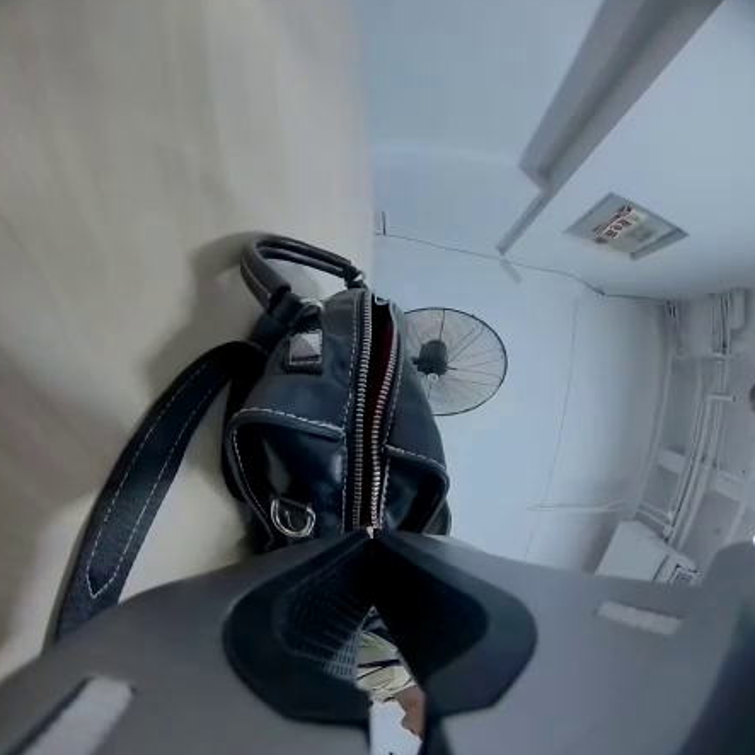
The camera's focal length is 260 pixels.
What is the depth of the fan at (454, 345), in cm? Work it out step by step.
Physical size: about 55.1 cm
Edges: (438, 308), (479, 404)
Size in the image = sqrt((479 - 438)^2 + (404 - 308)^2) = 104 px
Distance from the camera = focal length * physical size / size in the image = 260 * 55.1 / 104 = 137.8 cm
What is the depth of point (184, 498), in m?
0.12
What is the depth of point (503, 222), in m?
1.10
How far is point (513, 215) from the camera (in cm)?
102.5
